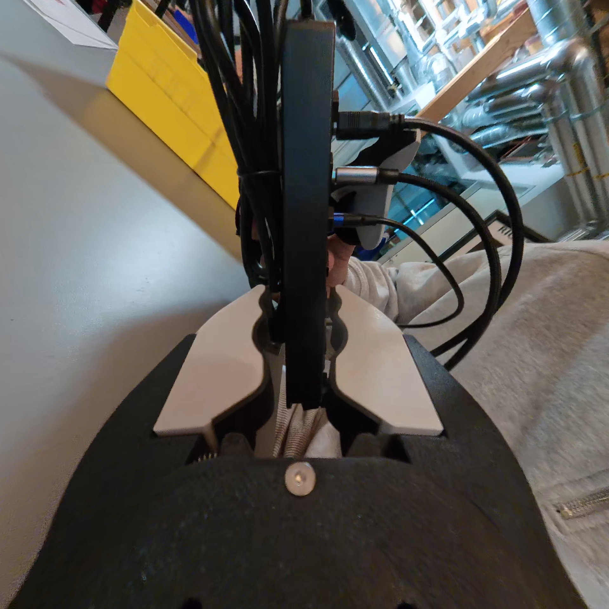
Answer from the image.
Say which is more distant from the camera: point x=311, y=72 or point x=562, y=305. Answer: point x=562, y=305
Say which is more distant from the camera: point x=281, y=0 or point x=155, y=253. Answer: point x=155, y=253
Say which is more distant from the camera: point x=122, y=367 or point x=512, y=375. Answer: point x=512, y=375
